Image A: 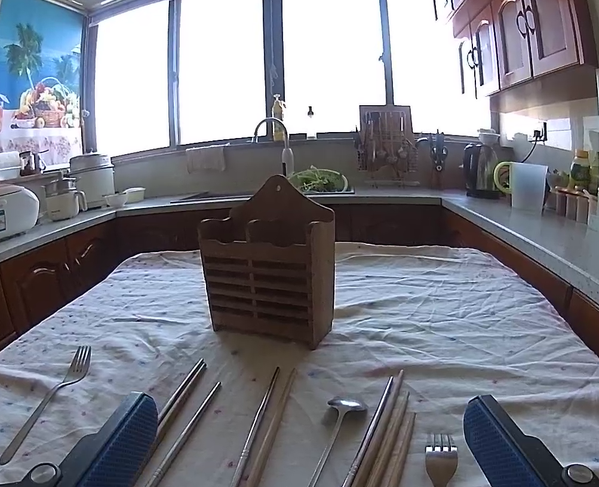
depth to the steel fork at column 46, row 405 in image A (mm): 277
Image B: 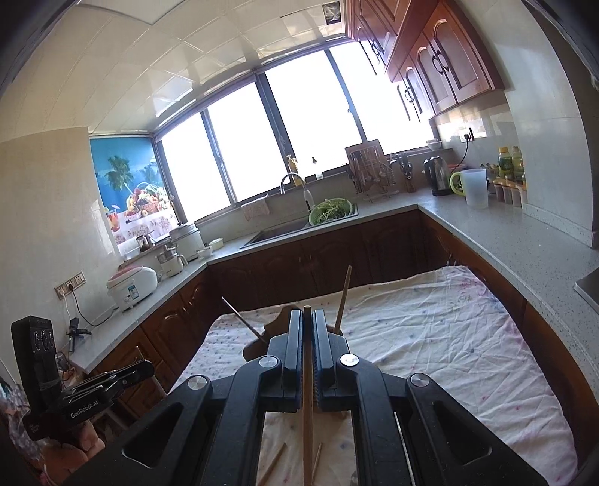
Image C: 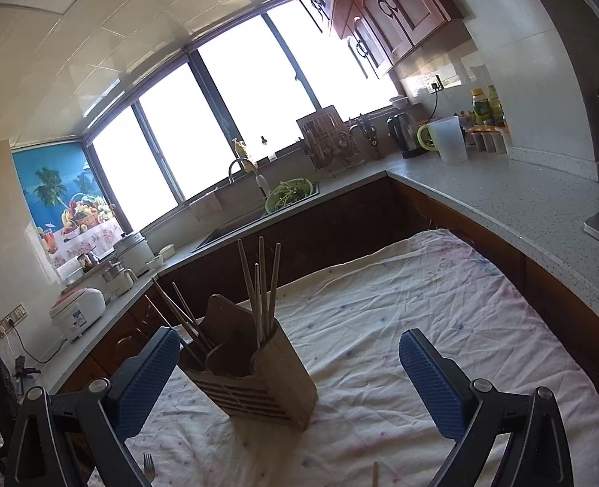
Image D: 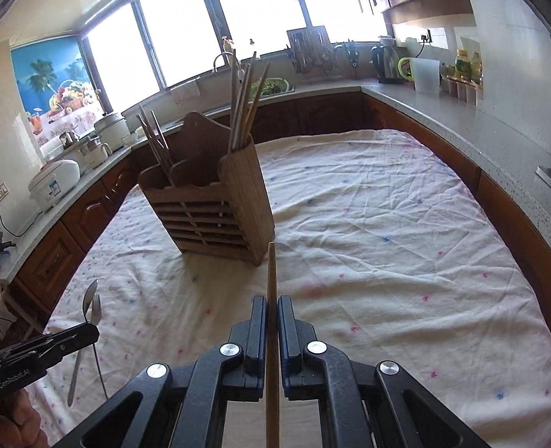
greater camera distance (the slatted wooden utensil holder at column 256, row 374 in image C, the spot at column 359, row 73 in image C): spot at column 359, row 73 in image C
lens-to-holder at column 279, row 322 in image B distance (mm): 348
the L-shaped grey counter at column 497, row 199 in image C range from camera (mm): 451
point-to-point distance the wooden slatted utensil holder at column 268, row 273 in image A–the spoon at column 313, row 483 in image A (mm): 230
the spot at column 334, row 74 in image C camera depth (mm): 1647
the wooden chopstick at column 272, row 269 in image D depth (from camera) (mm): 143
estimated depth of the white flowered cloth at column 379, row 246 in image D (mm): 262
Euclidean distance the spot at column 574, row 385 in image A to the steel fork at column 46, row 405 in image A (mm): 525
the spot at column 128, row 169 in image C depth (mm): 1958
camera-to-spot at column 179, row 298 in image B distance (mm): 1225
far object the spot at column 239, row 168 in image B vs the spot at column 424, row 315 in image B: spot at column 239, row 168 in image B
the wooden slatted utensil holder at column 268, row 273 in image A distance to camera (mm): 394
